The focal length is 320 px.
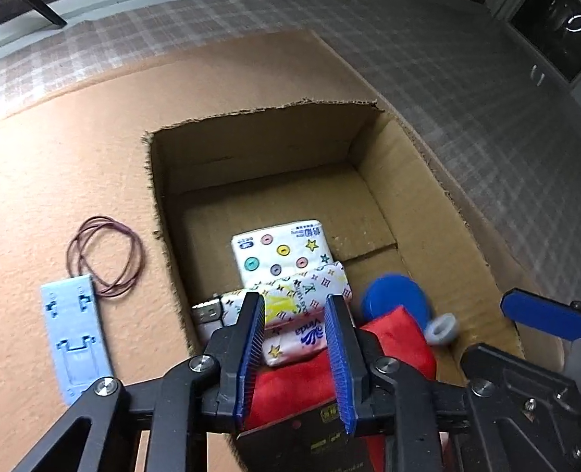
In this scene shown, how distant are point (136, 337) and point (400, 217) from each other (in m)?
0.201

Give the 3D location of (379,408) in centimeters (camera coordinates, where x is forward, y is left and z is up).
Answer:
(6.5, -2.0, -4.0)

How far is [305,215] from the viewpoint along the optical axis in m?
0.219

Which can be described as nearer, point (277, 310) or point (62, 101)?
point (277, 310)

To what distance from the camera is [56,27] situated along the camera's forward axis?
254mm

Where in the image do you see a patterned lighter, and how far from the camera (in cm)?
(288, 296), 15.5 cm

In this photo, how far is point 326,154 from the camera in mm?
238

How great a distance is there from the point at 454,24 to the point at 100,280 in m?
0.854

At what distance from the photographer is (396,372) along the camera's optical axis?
7.3cm

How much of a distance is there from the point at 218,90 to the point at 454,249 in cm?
23.2

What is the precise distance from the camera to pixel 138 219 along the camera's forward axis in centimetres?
19.1

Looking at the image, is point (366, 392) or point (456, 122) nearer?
point (366, 392)

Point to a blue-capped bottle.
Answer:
[395,301]

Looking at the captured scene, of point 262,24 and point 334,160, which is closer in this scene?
point 334,160

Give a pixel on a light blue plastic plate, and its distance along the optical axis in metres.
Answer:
(74, 337), 0.146 metres

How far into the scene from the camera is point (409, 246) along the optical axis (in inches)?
9.18

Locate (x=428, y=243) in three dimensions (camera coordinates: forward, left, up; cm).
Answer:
(22.2, -10.2, -0.6)

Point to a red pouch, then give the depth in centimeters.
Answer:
[407, 347], 14.0 centimeters

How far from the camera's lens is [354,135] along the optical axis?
0.761ft

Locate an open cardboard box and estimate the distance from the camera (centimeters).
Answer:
[429,197], 21.3 centimeters

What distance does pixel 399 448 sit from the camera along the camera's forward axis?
0.049 metres

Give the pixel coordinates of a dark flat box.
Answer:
[314, 462]

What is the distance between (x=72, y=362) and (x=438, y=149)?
36.6cm
